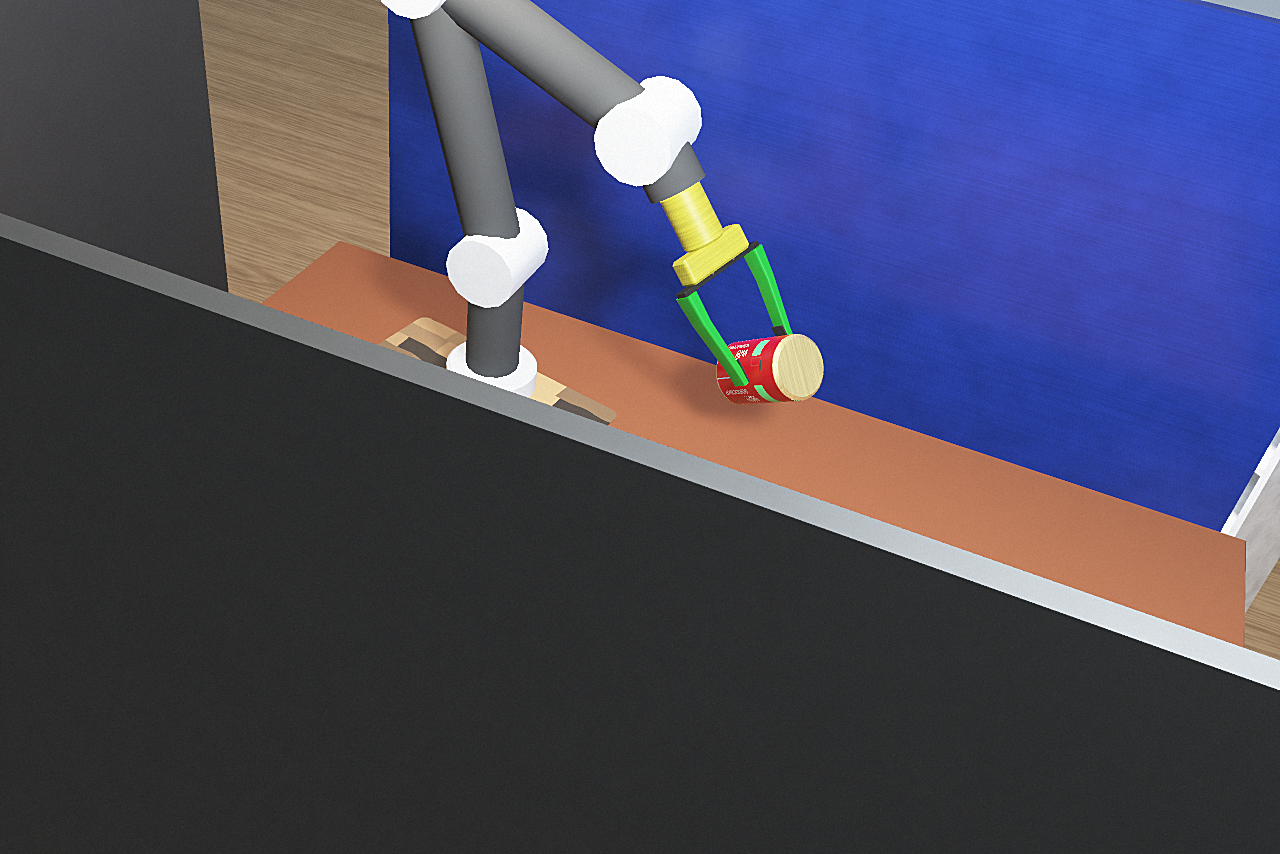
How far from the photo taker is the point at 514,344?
61.04 inches

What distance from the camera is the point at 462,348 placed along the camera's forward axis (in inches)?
63.17

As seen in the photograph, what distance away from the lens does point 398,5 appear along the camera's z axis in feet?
4.26

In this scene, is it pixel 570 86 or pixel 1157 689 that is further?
pixel 570 86

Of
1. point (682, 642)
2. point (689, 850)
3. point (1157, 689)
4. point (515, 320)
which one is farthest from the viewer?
point (515, 320)

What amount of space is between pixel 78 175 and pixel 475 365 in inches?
22.26

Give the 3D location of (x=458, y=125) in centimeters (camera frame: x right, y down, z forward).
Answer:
(-19.8, -32.9, 137.3)

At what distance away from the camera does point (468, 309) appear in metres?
1.53

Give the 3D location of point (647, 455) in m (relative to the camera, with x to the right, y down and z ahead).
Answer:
(0.004, 0.015, 0.657)

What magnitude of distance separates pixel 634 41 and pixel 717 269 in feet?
1.45

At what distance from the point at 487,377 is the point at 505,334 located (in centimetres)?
6.7

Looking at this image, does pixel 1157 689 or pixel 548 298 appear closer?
pixel 1157 689

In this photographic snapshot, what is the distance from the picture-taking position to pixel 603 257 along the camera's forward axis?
6.134 feet

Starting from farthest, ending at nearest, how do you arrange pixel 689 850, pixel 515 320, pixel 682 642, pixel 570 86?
pixel 515 320 > pixel 570 86 > pixel 689 850 > pixel 682 642

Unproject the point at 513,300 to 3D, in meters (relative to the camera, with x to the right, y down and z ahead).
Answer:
(-0.151, -0.151, 1.502)

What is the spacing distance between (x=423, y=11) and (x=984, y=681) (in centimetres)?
94.2

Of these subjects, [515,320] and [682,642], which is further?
[515,320]

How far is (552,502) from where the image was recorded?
0.69m

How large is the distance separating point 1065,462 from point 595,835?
3.707 ft

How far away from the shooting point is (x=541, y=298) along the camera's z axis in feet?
6.42

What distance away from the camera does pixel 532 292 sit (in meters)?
1.96

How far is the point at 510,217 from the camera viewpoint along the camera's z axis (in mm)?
1446

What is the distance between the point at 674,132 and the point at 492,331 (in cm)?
35.8
